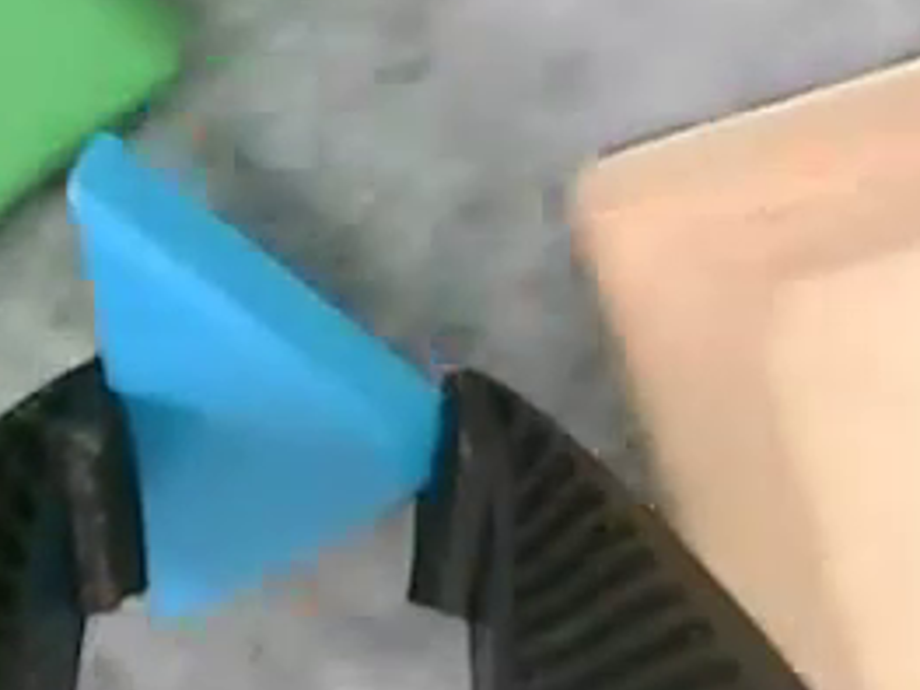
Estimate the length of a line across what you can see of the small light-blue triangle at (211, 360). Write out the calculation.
True size ~ 1.9 cm
Endpoints: (107, 382), (364, 329)
Apparent size = sqrt((364 - 107)**2 + (382 - 329)**2) = 262 px
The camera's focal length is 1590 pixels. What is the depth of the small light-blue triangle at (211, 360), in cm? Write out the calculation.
Depth = focal length * true size / apparent size = 1590 * 1.9 / 262 = 11.5 cm
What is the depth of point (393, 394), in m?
0.116
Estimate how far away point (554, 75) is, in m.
0.117
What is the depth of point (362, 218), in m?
0.124
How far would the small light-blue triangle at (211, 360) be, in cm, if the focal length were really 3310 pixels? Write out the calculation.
Depth = focal length * true size / apparent size = 3310 * 1.9 / 262 = 24.0 cm
